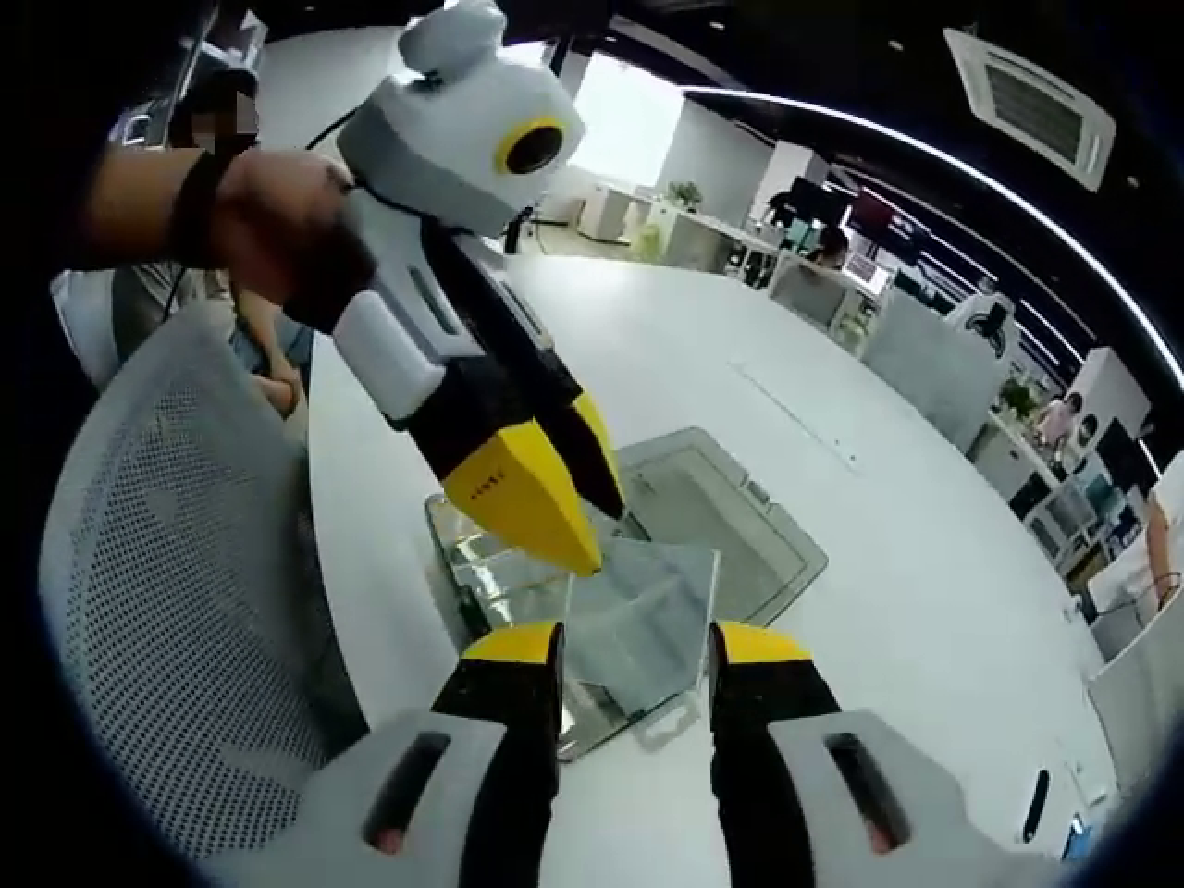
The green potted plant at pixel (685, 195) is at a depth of 147.5 inches.
